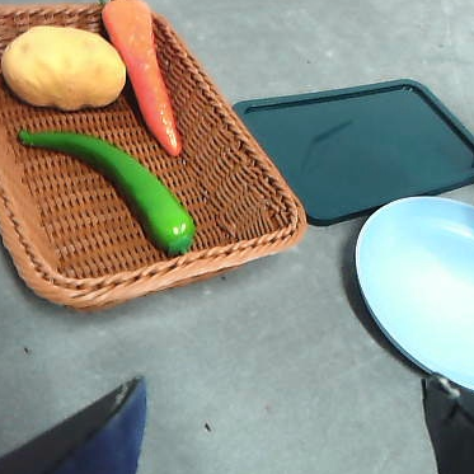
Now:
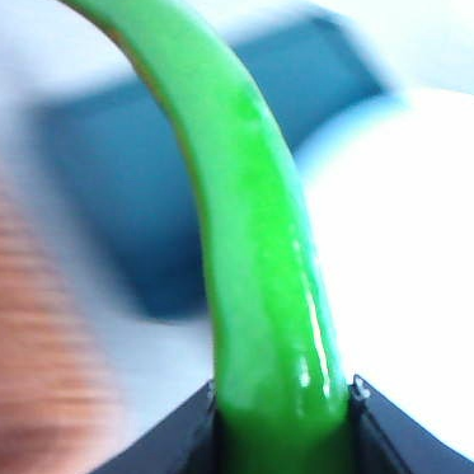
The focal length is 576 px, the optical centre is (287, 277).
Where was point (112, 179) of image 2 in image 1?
[289, 147]
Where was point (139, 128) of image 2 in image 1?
[305, 125]
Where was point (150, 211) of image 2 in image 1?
[312, 166]
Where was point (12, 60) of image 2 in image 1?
[231, 84]
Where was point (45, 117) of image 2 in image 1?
[250, 111]
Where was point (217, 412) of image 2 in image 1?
on the gripper
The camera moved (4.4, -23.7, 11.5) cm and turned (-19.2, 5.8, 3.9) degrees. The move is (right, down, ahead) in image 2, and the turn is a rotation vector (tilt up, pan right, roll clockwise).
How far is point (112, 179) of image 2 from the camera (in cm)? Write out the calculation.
Same point in image 1: (289, 147)
Lens distortion: small
Without the rotation = (289, 147) rotated by (19.2, -5.8, -3.9) degrees = (208, -81)
Disparity in y = -81 − 179 = -260 px
Pixels from centre = -81 − 277 = -358 px
Depth = (focal length × move down − pixels from centre × move ahead) / disparity = (576 × (-23.7) − (-358) × 11.5) / (-260) = (-13651.2 − (-4117)) / (-260) = -9534.2 / (-260) = 36.7 cm
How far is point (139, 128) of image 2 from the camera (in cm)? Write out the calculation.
Same point in image 1: (305, 125)
Lens distortion: small
Without the rotation = (305, 125) rotated by (19.2, -5.8, -3.9) degrees = (225, -111)
Disparity in y = -111 − 128 = -239 px
Pixels from centre = -111 − 277 = -388 px
Depth = (focal length × move down − pixels from centre × move ahead) / disparity = (576 × (-23.7) − (-388) × 11.5) / (-239) = (-13651.2 − (-4462)) / (-239) = -9189.2 / (-239) = 38.4 cm
